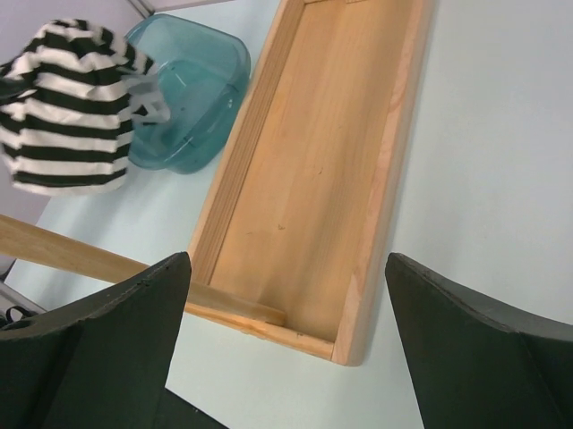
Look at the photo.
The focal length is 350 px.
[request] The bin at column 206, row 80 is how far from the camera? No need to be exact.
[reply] Its depth is about 658 millimeters.
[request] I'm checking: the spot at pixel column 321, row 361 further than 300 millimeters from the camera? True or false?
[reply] True
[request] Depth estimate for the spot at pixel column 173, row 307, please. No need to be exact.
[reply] That's 127 millimeters.
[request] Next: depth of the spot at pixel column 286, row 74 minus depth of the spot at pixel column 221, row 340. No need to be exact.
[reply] By about 125 millimeters.
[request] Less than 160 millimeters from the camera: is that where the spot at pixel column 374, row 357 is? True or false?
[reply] False
